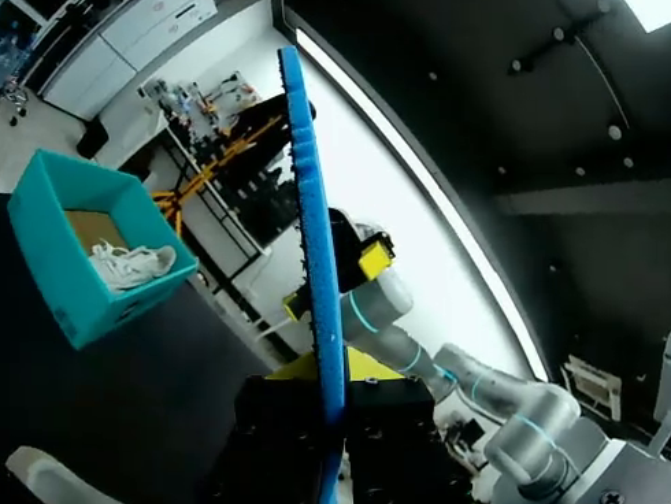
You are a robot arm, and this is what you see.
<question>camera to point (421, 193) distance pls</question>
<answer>Roughly 3.321 m.</answer>
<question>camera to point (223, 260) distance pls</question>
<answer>Roughly 3.111 m.</answer>
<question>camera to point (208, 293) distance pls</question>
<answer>Roughly 0.919 m.</answer>
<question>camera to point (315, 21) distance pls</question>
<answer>Roughly 2.645 m.</answer>
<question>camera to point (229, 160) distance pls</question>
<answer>Roughly 2.294 m.</answer>
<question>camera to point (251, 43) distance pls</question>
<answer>Roughly 2.902 m.</answer>
